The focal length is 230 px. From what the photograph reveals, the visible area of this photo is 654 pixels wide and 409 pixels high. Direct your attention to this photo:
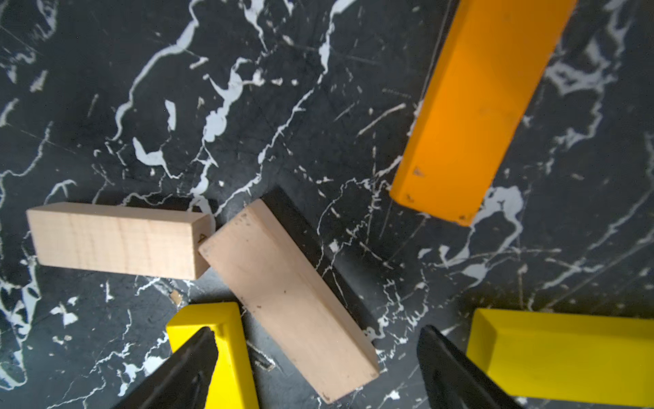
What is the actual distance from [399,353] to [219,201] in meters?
0.110

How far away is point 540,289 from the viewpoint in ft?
0.326

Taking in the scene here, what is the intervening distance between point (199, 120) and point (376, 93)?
0.073m

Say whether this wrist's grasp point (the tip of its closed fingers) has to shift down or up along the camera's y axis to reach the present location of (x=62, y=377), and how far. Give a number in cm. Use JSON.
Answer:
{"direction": "down", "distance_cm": 4.5}

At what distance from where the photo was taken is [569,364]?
0.297ft

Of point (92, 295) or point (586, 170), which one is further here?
point (92, 295)

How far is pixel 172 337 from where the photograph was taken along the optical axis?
10.6cm

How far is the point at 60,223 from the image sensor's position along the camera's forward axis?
0.096 metres

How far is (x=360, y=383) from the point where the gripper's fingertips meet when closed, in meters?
0.029

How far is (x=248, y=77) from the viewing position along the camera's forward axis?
0.297 feet

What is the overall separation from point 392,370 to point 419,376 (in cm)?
1.4

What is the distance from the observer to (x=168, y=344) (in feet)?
0.408

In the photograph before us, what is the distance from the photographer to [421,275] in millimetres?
102

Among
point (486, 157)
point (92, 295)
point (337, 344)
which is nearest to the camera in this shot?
point (486, 157)

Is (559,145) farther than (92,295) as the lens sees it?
No

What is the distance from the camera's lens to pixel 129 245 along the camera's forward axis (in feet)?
0.313

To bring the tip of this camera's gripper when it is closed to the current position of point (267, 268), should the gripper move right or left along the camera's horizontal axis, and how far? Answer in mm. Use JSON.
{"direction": "left", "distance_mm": 20}

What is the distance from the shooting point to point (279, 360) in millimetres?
121

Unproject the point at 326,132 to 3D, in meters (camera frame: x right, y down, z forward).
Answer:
(0.004, -0.028, 0.093)

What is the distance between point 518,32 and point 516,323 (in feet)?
0.326

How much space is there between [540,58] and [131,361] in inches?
8.68

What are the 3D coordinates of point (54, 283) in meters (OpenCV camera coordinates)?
(-0.140, 0.038, 0.122)

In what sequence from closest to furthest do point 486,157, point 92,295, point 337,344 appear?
point 486,157, point 337,344, point 92,295

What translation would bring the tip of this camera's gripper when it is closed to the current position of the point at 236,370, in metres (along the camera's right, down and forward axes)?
(-0.039, 0.021, 0.013)

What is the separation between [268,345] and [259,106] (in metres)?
0.108

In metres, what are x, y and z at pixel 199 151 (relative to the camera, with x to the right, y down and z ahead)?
(-0.051, -0.022, 0.099)
